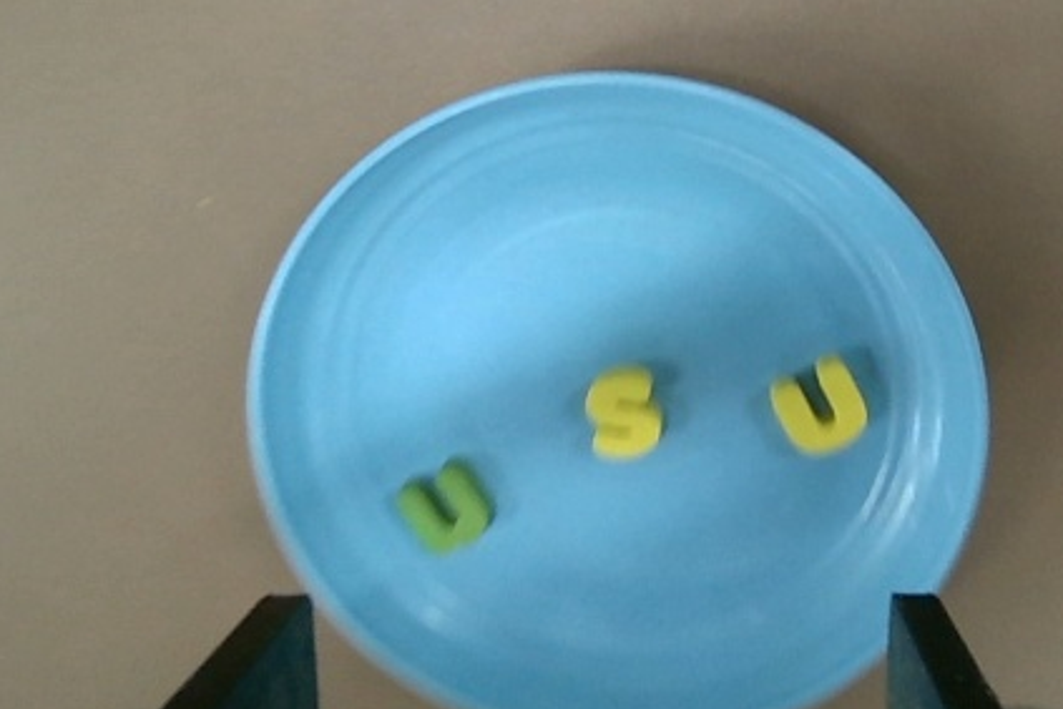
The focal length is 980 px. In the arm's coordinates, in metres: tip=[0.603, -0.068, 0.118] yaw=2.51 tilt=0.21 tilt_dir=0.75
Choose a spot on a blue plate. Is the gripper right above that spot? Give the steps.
Blue plate: at (611, 265)
Going straight down, the gripper lands at: (645, 348)
Error right in the image ≈ -0.009 m
Error up in the image ≈ 0.024 m
Image right, in the arm's axes = (cos(yaw), sin(yaw)) = (cos(2.51), sin(2.51)) = (-0.807, 0.590)
Image up, in the arm's axes = (-sin(yaw), cos(yaw)) = (-0.590, -0.807)
Move = error right * image right + error up * image up = -0.009 * (-0.807, 0.590) + 0.024 * (-0.590, -0.807) = (-0.007, -0.025) m
New position = tip + move = (0.603, -0.068) + (-0.007, -0.025) = (0.596, -0.093) m
Distance to move = sqrt((-0.007)^2 + (-0.025)^2) = 0.026 m
Lined up (within 0.02 m)? 0.026 >= 0.02, so no
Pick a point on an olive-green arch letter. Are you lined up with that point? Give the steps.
Olive-green arch letter: at (446, 509)
Going straight down, the gripper lands at: (645, 348)
Error right in the image ≈ -0.061 m
Error up in the image ≈ -0.051 m
Image right, in the arm's axes = (cos(yaw), sin(yaw)) = (cos(2.51), sin(2.51)) = (-0.807, 0.590)
Image up, in the arm's axes = (-sin(yaw), cos(yaw)) = (-0.590, -0.807)
Move = error right * image right + error up * image up = -0.061 * (-0.807, 0.590) + (-0.051) * (-0.590, -0.807) = (0.079, 0.005) m
New position = tip + move = (0.603, -0.068) + (0.079, 0.005) = (0.682, -0.063) m
Distance to move = sqrt(0.079^2 + 0.005^2) = 0.079 m
Lined up (within 0.02 m)? 0.079 >= 0.02, so no
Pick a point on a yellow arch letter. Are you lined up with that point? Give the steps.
Yellow arch letter: at (823, 406)
Going straight down, the gripper lands at: (645, 348)
Error right in the image ≈ 0.050 m
Error up in the image ≈ -0.017 m
Image right, in the arm's axes = (cos(yaw), sin(yaw)) = (cos(2.51), sin(2.51)) = (-0.807, 0.590)
Image up, in the arm's axes = (-sin(yaw), cos(yaw)) = (-0.590, -0.807)
Move = error right * image right + error up * image up = 0.050 * (-0.807, 0.590) + (-0.017) * (-0.590, -0.807) = (-0.030, 0.043) m
New position = tip + move = (0.603, -0.068) + (-0.030, 0.043) = (0.573, -0.025) m
Distance to move = sqrt((-0.030)^2 + 0.043^2) = 0.052 m
Lined up (within 0.02 m)? 0.052 >= 0.02, so no
